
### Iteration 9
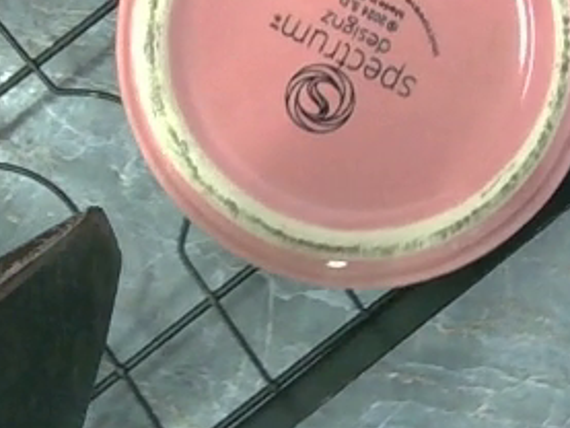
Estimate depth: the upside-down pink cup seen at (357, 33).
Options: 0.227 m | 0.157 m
0.157 m

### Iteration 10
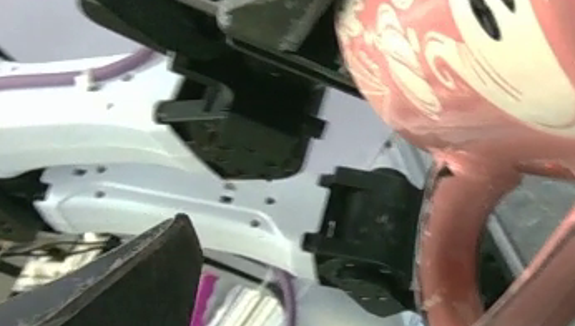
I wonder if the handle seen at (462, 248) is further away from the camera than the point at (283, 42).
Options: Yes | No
No
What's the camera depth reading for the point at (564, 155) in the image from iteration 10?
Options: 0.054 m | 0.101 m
0.101 m

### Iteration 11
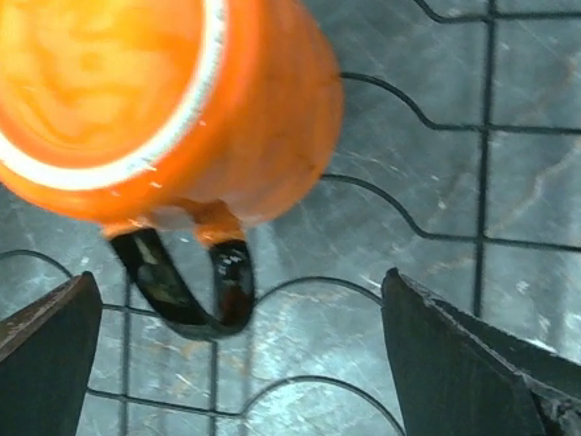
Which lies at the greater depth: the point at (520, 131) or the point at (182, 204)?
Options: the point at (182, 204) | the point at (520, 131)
the point at (520, 131)
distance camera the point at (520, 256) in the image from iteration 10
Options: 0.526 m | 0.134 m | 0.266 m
0.526 m
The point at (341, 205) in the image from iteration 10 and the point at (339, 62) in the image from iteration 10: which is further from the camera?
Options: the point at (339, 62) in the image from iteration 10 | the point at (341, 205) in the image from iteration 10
the point at (341, 205) in the image from iteration 10
